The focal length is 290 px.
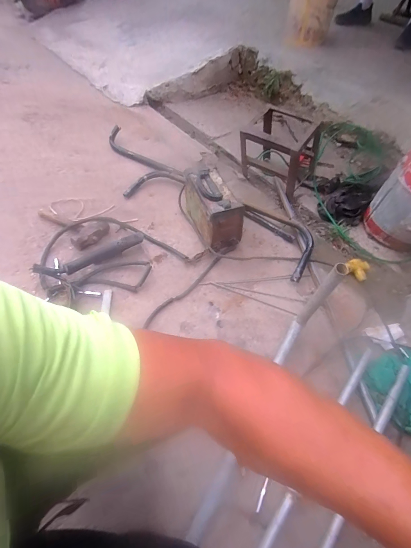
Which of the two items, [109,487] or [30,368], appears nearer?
[30,368]

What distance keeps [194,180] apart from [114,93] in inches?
53.03

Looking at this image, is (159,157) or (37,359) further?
(159,157)

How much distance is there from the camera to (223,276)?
1056mm

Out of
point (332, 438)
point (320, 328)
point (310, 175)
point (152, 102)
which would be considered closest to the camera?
point (332, 438)

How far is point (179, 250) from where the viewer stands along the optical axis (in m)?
1.13

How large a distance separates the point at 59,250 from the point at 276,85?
1725 millimetres

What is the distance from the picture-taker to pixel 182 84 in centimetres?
202.9

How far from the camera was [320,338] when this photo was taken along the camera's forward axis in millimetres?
910

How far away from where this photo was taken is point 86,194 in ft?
4.43

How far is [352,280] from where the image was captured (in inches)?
43.68

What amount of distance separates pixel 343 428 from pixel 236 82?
2477 mm

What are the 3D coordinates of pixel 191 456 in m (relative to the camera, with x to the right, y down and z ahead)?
(-0.033, 0.438, 0.697)

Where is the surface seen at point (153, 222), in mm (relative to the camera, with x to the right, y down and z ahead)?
(-216, -214, 1205)

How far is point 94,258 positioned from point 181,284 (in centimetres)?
34.0

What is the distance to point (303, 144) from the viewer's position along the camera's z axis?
1163 millimetres

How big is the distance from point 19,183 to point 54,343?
1.49 metres

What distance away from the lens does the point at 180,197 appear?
1.30 m

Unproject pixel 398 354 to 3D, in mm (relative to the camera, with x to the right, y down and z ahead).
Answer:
(563, 234, 847)

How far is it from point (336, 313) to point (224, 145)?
1.26 m

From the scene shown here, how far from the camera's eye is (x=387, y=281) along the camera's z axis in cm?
111.9

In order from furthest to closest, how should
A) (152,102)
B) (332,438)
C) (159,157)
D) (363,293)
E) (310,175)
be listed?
(152,102), (159,157), (310,175), (363,293), (332,438)

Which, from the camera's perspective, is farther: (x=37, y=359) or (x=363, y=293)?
(x=363, y=293)
